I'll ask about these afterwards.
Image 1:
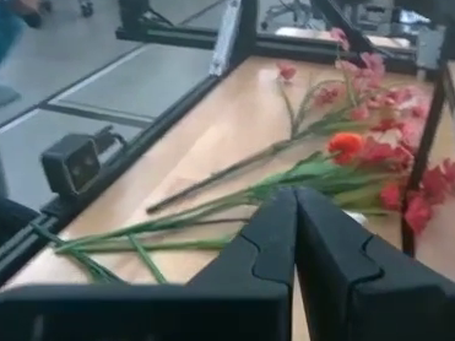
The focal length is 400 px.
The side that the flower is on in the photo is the right.
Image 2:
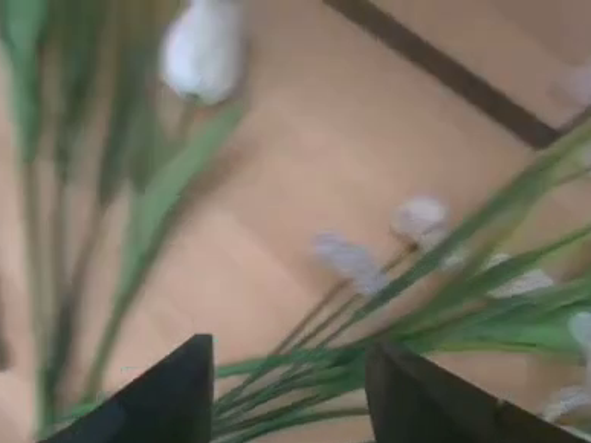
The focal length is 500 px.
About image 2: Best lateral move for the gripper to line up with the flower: left.
